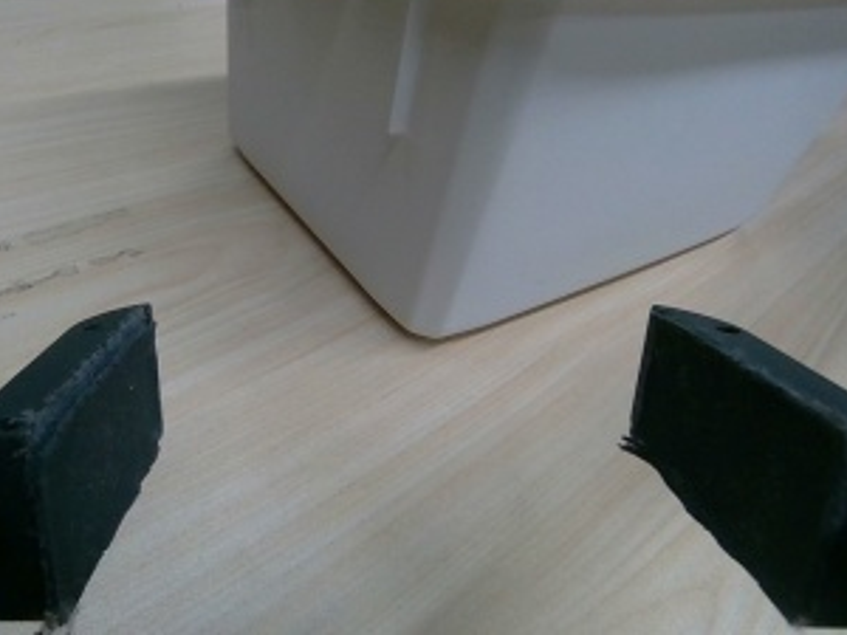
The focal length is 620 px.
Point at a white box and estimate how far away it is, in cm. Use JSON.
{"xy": [526, 119], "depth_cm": 16.1}
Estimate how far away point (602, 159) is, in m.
0.190
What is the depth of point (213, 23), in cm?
41.8
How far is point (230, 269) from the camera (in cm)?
23.4
